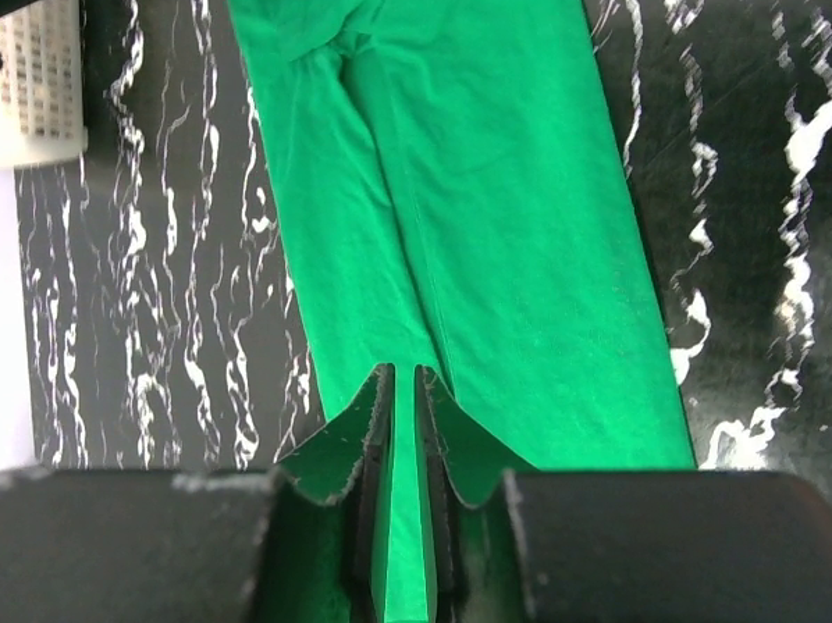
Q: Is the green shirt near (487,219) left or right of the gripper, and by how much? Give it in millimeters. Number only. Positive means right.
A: 44
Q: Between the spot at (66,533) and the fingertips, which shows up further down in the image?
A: the spot at (66,533)
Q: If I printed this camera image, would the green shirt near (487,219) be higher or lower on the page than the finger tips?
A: higher
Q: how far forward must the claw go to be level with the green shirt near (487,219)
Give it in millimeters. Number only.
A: 142
